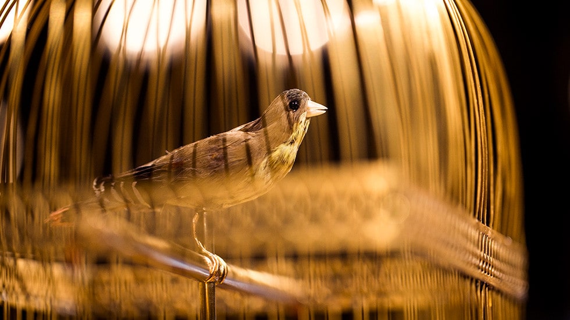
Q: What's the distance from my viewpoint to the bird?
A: about 37.0 centimeters
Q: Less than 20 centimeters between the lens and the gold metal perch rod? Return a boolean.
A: false
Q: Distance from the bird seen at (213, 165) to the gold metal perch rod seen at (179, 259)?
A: about 4.2 centimeters
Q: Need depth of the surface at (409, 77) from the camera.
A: about 46.9 centimeters
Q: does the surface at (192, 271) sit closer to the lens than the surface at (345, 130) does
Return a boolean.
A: true
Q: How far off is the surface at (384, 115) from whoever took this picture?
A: about 46.5 centimeters
